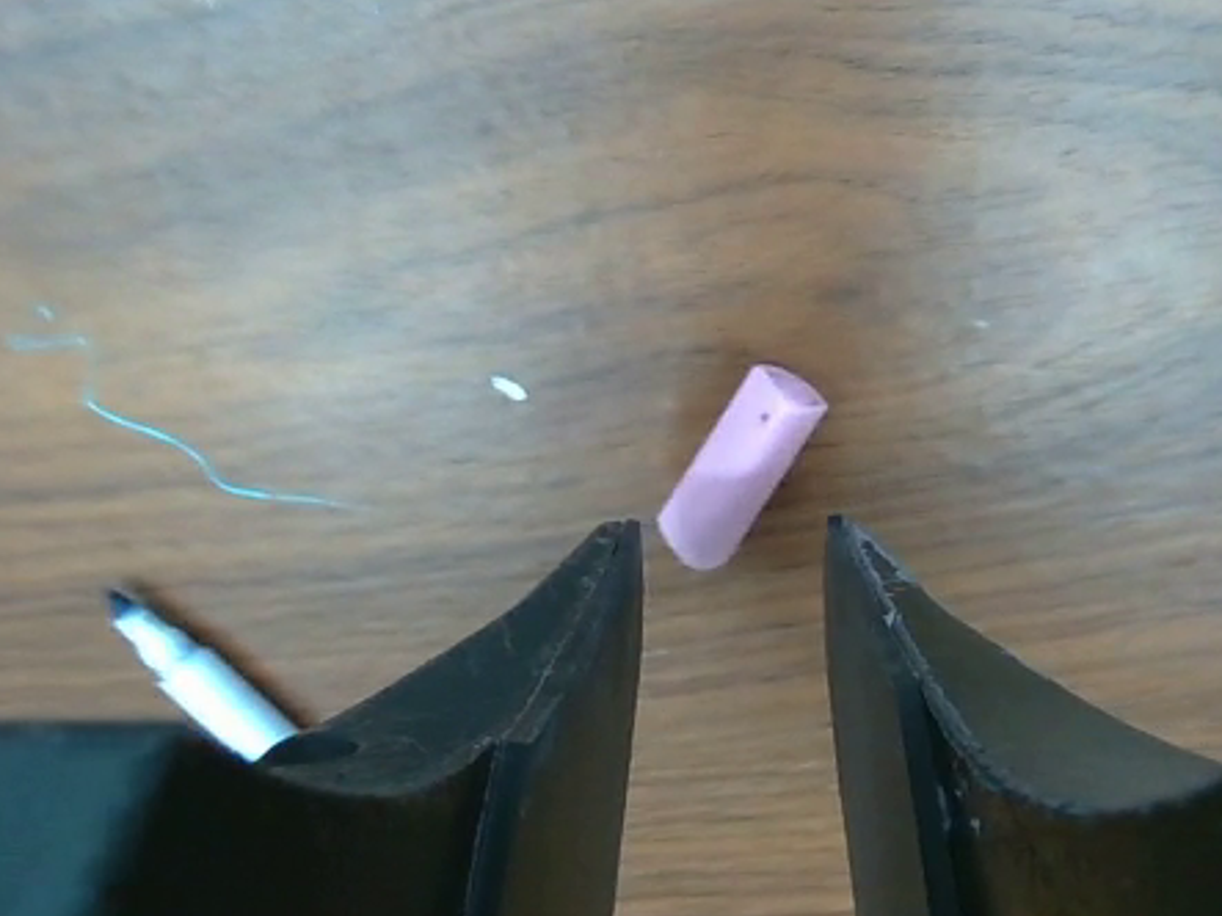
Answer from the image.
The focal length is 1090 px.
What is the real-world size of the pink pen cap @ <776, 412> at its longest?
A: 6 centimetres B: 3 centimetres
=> B
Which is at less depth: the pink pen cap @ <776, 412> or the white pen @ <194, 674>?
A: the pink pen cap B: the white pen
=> A
